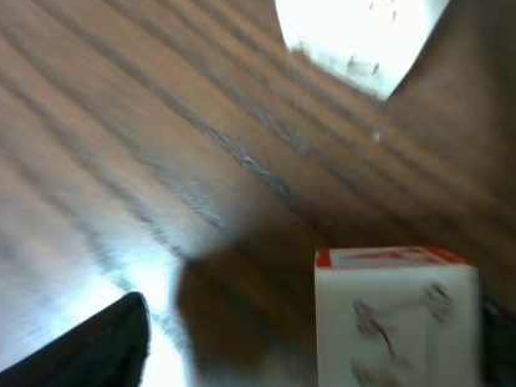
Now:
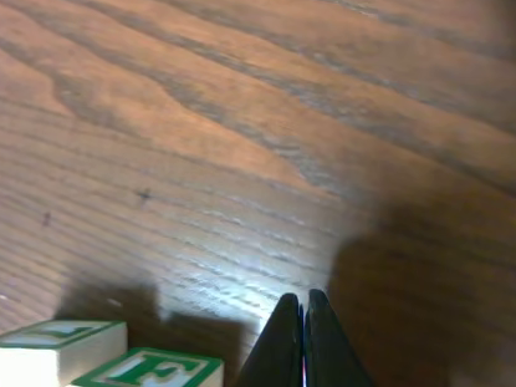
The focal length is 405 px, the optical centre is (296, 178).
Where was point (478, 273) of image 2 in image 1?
out of view
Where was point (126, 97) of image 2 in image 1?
[36, 232]
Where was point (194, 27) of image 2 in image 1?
[141, 181]
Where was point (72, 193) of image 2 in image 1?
out of view
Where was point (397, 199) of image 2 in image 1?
out of view
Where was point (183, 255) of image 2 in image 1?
out of view
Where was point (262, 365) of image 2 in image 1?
on the gripper
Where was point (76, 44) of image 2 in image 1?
out of view
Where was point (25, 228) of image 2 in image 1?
out of view
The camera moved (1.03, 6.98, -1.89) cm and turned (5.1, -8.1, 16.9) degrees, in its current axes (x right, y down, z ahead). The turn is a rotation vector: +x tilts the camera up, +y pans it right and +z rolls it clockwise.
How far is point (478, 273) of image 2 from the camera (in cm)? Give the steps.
In image 1: out of view, so can't triangulate
Estimated depth ≈ 10.7 cm
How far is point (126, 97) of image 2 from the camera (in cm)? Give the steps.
In image 1: (36, 232)
Lens distortion: small
With the camera's turn undone = (36, 232) rotated by (-5.1, 8.1, -16.9) degrees = (135, 326)
Parallax in y = 326 − 97 = 229 px
Pixels from centre = 326 − 178 = 148 px
Depth = (focal length × move down − pixels from centre × move ahead) ÷ parallax = (405 × 6.98 − 148 × (-1.89)) ÷ 229 = (2826.9 − (-279.72)) ÷ 229 = 3106.62 ÷ 229 = 13.6 cm
